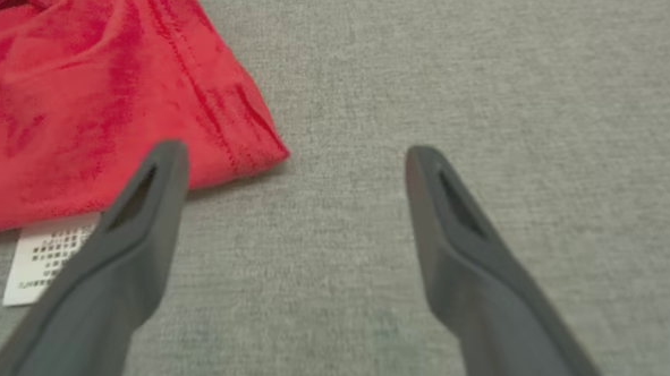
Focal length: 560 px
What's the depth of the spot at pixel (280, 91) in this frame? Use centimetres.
19.2 centimetres
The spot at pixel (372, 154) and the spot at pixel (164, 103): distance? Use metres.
0.069 metres
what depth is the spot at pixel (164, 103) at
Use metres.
0.177 metres
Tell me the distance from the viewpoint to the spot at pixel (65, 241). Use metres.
0.158 metres
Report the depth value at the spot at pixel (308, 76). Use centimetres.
19.6 centimetres
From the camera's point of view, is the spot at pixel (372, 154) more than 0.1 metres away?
Yes
